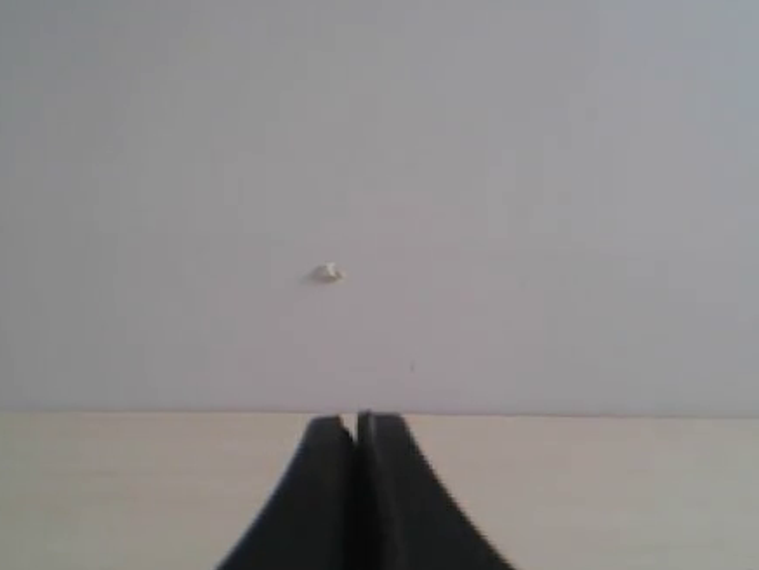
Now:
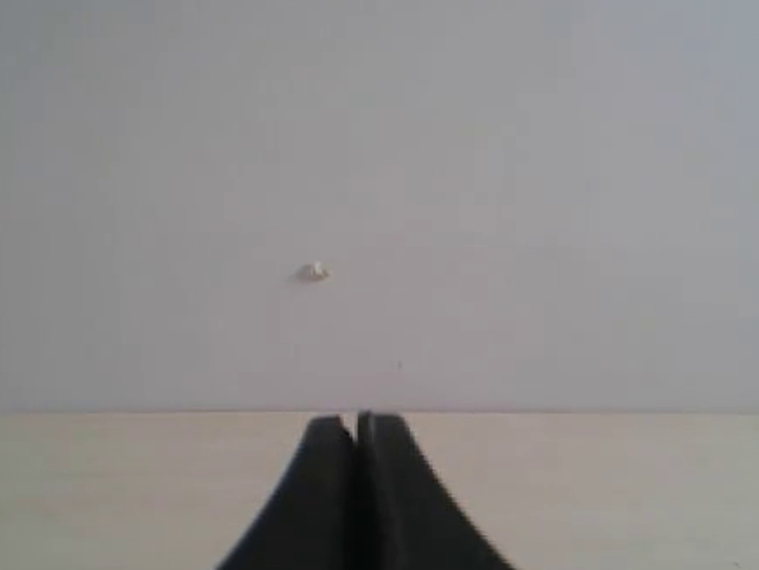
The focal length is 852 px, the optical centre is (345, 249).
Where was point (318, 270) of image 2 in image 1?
[331, 271]
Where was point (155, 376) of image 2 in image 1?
[165, 377]
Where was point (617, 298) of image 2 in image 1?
[629, 301]
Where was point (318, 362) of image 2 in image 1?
[328, 364]
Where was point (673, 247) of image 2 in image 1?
[685, 251]
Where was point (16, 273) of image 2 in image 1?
[27, 274]
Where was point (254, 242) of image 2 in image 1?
[265, 244]
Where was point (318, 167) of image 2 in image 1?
[329, 169]
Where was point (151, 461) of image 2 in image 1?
[162, 462]
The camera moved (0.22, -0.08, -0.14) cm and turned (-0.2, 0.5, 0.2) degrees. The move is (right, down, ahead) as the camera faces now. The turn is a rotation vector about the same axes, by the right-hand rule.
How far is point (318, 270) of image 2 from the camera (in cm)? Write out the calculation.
Same point in image 1: (331, 271)
Lens distortion: small
Corrected for the turn = (331, 271) rotated by (0.2, -0.5, -0.2) degrees = (324, 268)
Shift in x = 324 - 318 = 6 px, too small to triangulate
Depth ≈ 69.3 cm
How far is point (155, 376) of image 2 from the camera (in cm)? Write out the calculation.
Same point in image 1: (165, 377)
Lens distortion: small
Corrected for the turn = (165, 377) rotated by (0.2, -0.5, -0.2) degrees = (158, 375)
Shift in x = 158 - 155 = 3 px, too small to triangulate
Depth ≈ 69.1 cm
